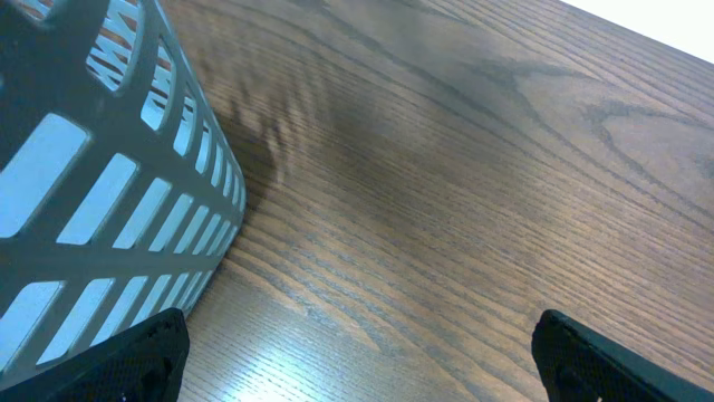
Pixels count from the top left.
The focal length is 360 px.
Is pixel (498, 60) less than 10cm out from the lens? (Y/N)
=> N
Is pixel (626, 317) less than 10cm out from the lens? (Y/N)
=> N
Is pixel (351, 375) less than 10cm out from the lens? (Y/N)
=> N
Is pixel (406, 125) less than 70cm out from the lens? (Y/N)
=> Y
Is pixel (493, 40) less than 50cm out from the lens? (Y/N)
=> Y
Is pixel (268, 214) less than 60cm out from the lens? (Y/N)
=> Y
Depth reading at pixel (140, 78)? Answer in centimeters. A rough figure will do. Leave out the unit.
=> 9
